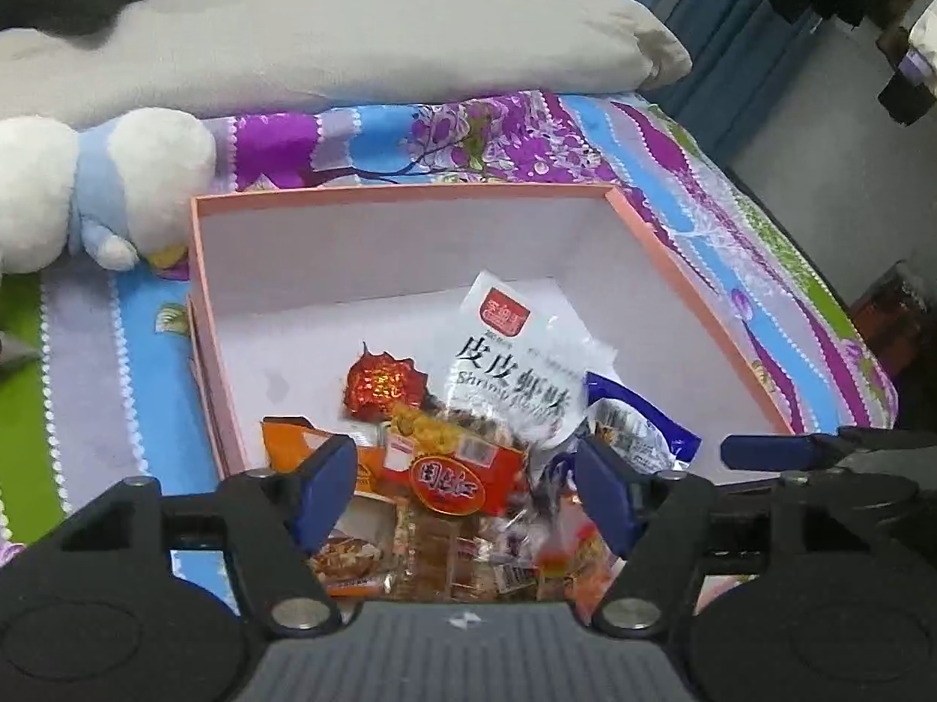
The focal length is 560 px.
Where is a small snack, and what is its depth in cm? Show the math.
Position in the image: (383, 382)
Opposite edges: (346, 378), (421, 401)
Size in the image = sqrt((421 - 346)^2 + (401 - 378)^2) = 78 px
Real size: about 5.2 cm
Distance = focal length * real size / size in the image = 560 * 5.2 / 78 = 37.3 cm
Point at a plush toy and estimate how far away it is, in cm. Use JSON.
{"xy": [21, 189], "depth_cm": 26.9}
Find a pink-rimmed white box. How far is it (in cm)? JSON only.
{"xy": [304, 277], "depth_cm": 38.3}
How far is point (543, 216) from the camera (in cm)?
45.0
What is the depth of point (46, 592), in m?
0.051
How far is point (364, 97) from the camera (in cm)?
54.3
